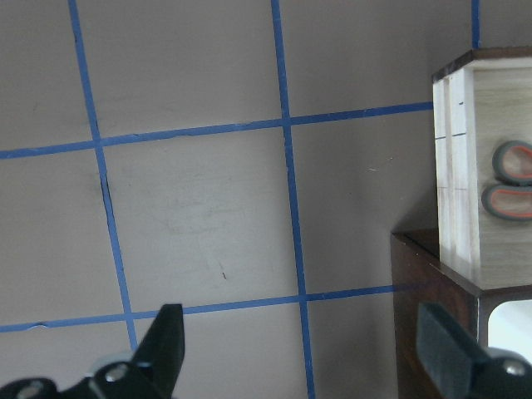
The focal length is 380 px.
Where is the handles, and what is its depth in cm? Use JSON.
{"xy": [511, 178], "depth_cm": 37.6}
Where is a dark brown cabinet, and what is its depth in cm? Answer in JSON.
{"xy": [407, 287], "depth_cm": 47.2}
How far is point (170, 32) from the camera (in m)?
0.472
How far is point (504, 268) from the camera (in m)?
0.383
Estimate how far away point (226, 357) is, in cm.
53.0
